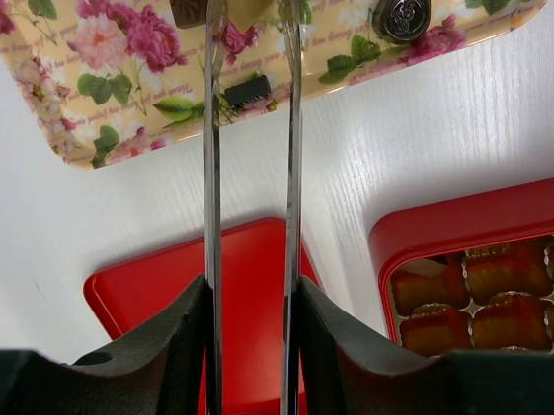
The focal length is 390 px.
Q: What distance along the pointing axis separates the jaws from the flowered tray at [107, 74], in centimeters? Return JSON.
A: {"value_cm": 15.2}
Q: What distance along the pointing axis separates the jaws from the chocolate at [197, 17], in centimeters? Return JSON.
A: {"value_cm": 15.1}
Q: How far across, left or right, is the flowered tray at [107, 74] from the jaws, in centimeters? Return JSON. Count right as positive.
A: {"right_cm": -9.1}
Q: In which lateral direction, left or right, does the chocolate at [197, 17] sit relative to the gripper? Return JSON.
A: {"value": "left"}
